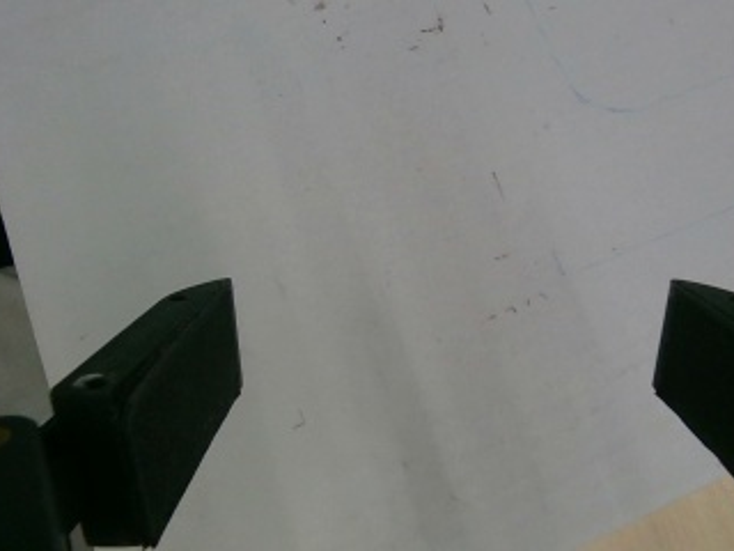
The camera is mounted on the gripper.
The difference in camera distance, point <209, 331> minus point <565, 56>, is -7.6 inches.
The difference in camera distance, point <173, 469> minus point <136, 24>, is -7.8 inches.
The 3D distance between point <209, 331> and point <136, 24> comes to 10.0 inches.
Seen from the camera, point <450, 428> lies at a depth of 9.3 inches.
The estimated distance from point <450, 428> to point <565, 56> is 8.5 inches.
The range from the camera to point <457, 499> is 9.1 inches.
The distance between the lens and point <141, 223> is 9.9 inches.
